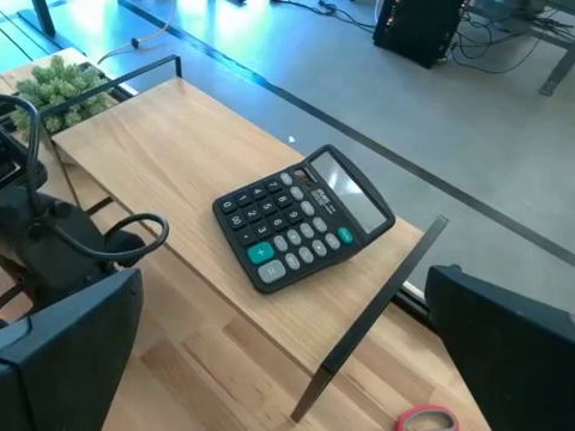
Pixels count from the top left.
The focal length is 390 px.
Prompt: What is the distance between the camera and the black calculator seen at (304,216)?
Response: About 38.5 centimetres.

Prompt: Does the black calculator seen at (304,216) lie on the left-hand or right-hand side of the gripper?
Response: Right.

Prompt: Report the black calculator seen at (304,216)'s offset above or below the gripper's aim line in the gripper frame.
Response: 7.9 centimetres down.

